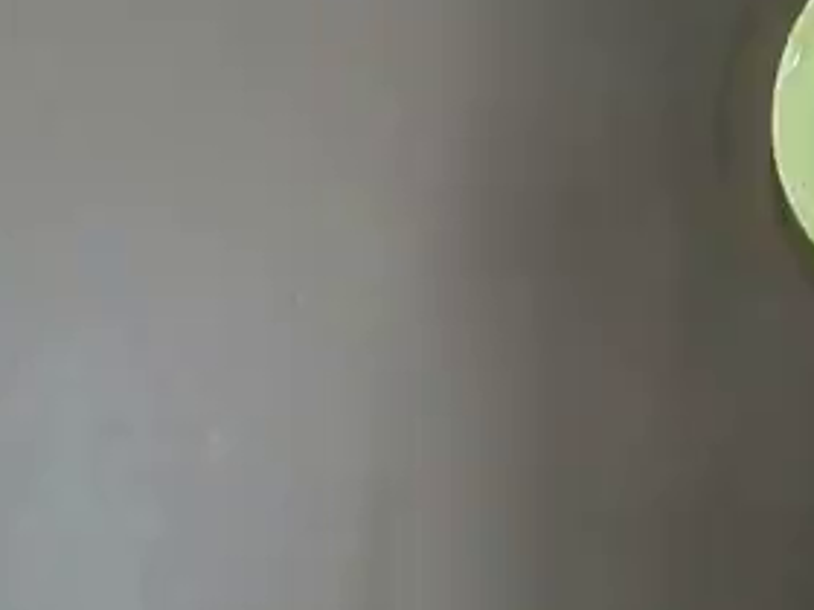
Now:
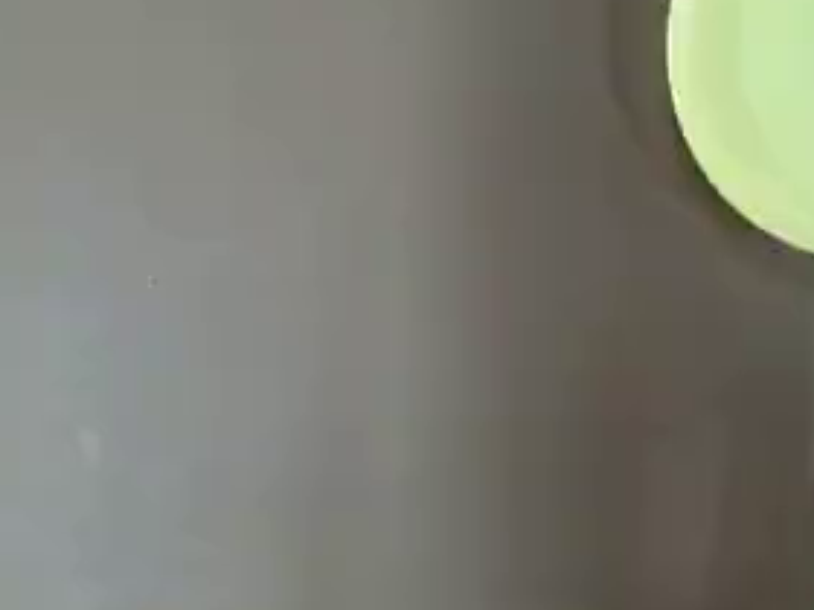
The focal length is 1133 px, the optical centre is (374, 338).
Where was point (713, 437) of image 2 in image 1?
[800, 468]
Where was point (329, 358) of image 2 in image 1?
[453, 379]
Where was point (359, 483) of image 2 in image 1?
[473, 497]
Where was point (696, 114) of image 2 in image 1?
[795, 174]
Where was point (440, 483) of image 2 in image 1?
[548, 500]
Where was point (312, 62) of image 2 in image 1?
[454, 110]
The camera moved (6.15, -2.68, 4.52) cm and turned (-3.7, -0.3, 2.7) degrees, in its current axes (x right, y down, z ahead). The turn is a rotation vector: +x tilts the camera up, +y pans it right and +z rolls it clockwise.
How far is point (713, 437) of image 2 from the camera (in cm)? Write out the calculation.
Same point in image 1: (800, 468)
Lens distortion: small
Without the rotation = (800, 468) rotated by (3.7, 0.3, -2.7) degrees = (809, 374)
Disparity in x = 809 - 713 = 96 px
Pixels from centre = 809 - 374 = 435 px
Depth = (focal length · move right - pixels from centre · move ahead) / disparity = (1133 · 6.15 - 435 · 4.52) / 96 = (6967.95 - 1966.2) / 96 = 5001.75 / 96 = 52.1 cm
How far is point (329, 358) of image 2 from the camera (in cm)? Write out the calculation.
Same point in image 1: (453, 379)
Lens distortion: small
Without the rotation = (453, 379) rotated by (3.7, 0.3, -2.7) degrees = (459, 302)
Disparity in x = 459 - 329 = 130 px
Pixels from centre = 459 - 374 = 85 px
Depth = (focal length · move right - pixels from centre · move ahead) / disparity = (1133 · 6.15 - 85 · 4.52) / 130 = (6967.95 - 384.2) / 130 = 6583.75 / 130 = 50.6 cm
